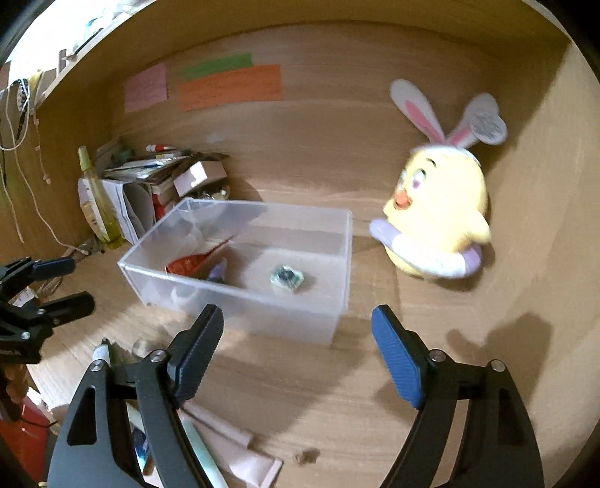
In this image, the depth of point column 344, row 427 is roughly 0.159 m.
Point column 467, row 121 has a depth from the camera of 0.210 m.
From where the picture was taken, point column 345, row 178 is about 0.377 m away.
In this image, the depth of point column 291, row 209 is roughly 0.312 m.
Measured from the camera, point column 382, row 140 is 0.319 m away.
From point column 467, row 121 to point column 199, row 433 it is 0.456 m.
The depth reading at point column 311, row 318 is 0.196 m.
